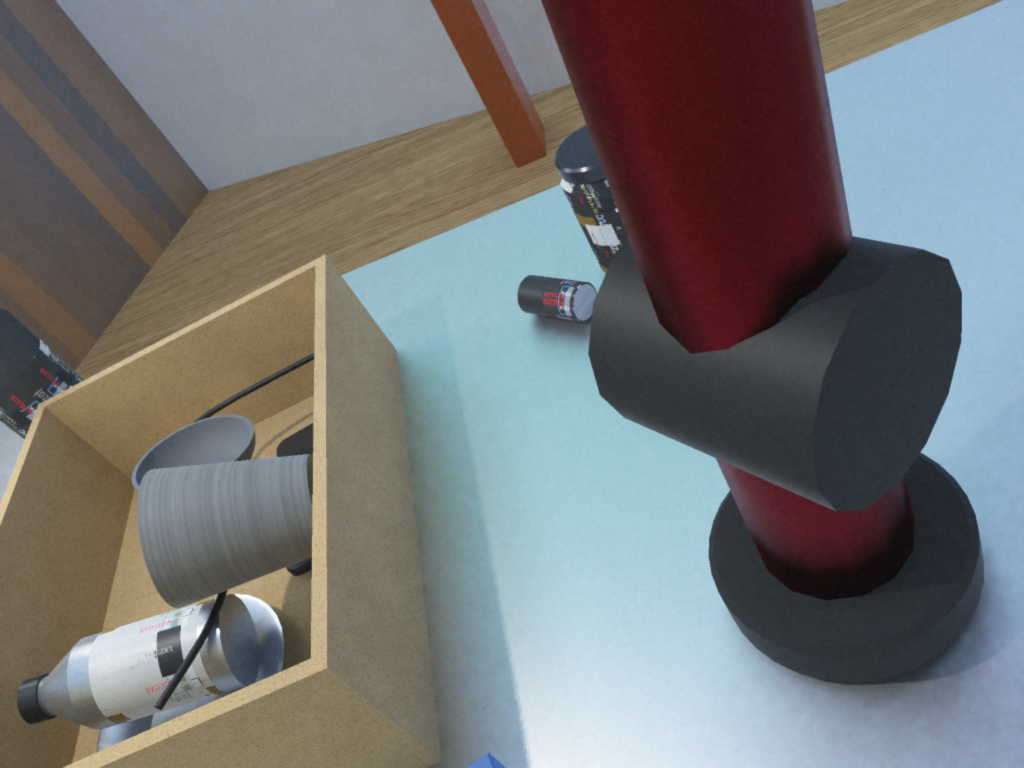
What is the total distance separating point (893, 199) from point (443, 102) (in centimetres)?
280.8

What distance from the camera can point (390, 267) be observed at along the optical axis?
36.45 inches

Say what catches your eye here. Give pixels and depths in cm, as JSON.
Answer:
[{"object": "bottle", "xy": [145, 666], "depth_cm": 56.1}]

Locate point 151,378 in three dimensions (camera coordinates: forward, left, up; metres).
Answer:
(0.778, 0.320, 0.005)

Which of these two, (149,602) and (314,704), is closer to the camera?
(314,704)

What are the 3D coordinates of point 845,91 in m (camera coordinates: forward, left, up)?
(0.783, -0.298, 0.261)

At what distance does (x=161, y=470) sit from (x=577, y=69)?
40.0 cm

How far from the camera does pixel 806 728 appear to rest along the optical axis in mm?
435

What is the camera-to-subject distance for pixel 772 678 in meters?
0.459

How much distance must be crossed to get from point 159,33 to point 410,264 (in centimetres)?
298.9

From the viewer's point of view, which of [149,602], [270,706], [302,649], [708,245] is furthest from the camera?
[149,602]

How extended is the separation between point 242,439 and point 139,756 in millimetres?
269

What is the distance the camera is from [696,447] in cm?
37.7

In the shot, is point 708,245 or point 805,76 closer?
point 805,76

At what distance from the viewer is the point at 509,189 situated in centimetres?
275.7

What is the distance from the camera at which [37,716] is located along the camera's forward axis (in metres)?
0.582

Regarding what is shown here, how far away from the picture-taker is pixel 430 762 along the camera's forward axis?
51.0 cm

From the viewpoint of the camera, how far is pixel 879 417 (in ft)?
1.088
